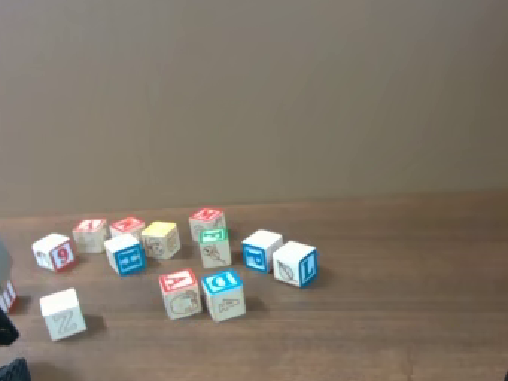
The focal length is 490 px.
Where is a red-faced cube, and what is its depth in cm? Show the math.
Position in the image: (52, 249)
Edges: (48, 235), (60, 270)
Apparent span = √((60 - 48)² + (270 - 235)²) = 37 px
Physical span ≈ 4.1 cm
Depth = focal length × physical span / apparent span = 490 × 4.1 / 37 = 54.3 cm
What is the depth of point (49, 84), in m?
0.60
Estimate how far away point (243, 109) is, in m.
0.59
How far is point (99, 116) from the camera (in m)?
0.61
